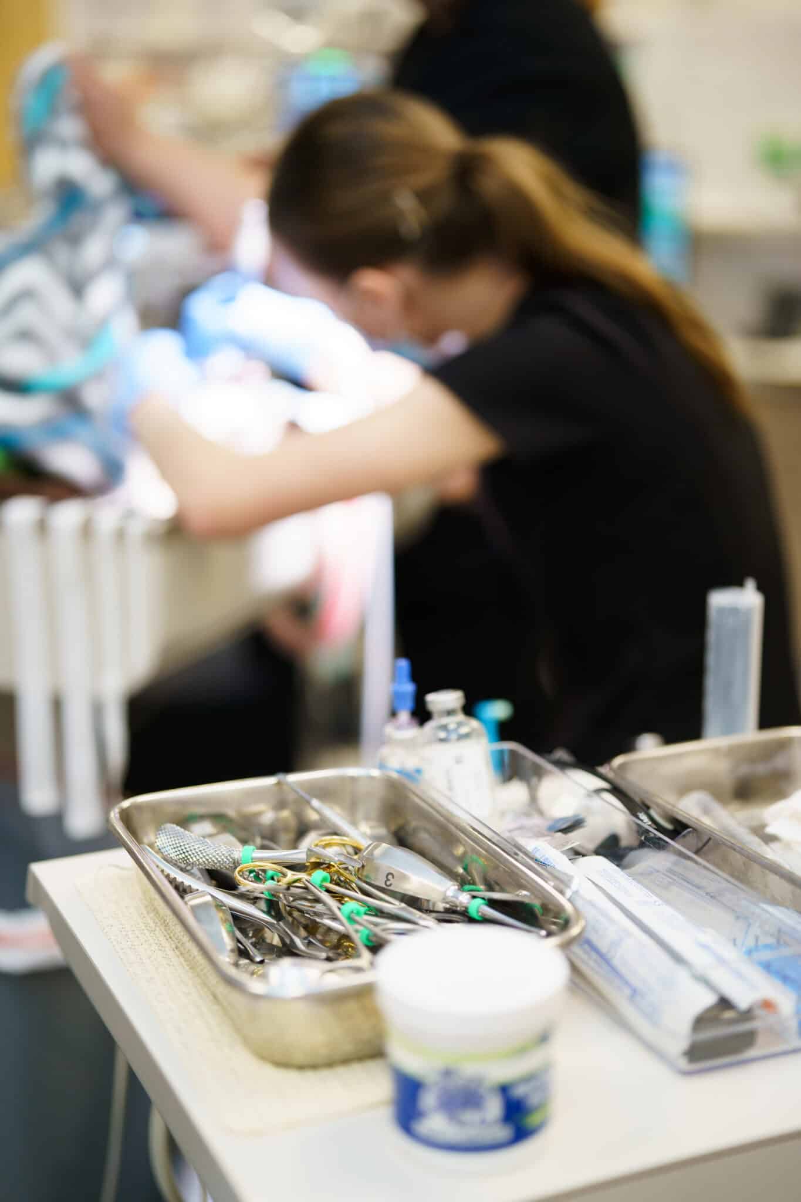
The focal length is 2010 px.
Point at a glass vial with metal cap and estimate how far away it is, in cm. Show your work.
Pixel: (458, 754)
Endpoints: (436, 692), (484, 821)
Size in pixels = √((484 - 436)² + (821 - 692)²) = 138 px
True size ≈ 7.4 cm
Distance = focal length · true size / size in pixels = 2010 · 7.4 / 138 = 107.8 cm
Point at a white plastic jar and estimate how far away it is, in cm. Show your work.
Pixel: (470, 1039)
Endpoints: (470, 925), (472, 1168)
Size in pixels = √((472 - 470)² + (1168 - 925)²) = 243 px
True size ≈ 9.8 cm
Distance = focal length · true size / size in pixels = 2010 · 9.8 / 243 = 81.1 cm
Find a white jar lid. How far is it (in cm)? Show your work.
Pixel: (470, 982)
Endpoints: (376, 982), (565, 980)
Size in pixels = √((565 - 376)² + (982 - 980)²) = 189 px
True size ≈ 7.7 cm
Distance = focal length · true size / size in pixels = 2010 · 7.7 / 189 = 81.9 cm
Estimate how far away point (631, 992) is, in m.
0.91
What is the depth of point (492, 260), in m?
1.48
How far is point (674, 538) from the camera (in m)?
1.42
